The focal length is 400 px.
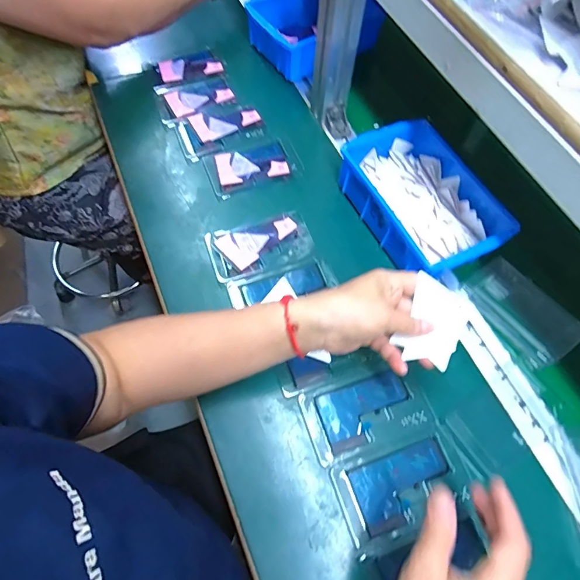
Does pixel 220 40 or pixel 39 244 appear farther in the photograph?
pixel 39 244

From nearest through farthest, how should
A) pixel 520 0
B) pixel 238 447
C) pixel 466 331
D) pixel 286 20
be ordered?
pixel 520 0 < pixel 238 447 < pixel 466 331 < pixel 286 20

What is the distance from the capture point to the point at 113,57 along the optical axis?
2.051 feet

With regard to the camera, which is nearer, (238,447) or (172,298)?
(238,447)

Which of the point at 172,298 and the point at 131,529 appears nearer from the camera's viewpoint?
the point at 131,529

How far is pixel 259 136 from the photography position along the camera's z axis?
58.1 cm

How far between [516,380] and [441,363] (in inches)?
5.97

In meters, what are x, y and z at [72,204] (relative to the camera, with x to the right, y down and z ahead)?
(-0.388, -0.153, 0.716)

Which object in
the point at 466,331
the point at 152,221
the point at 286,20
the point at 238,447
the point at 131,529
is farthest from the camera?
the point at 286,20

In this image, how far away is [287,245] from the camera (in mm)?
506

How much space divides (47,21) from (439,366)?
2.206 feet

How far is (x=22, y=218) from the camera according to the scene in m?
0.73

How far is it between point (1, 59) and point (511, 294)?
751mm

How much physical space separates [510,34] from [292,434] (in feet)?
1.33

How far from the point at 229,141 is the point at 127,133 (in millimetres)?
170

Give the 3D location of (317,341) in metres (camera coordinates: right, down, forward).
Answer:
(0.025, 0.046, 0.356)

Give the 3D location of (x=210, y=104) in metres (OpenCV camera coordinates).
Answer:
(-0.120, -0.278, 0.604)

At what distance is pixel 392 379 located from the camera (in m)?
0.43

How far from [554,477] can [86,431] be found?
0.45 meters

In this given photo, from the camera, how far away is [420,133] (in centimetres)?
54.1

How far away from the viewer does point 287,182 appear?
1.820ft

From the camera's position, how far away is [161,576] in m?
0.23

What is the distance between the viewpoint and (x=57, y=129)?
25.91 inches
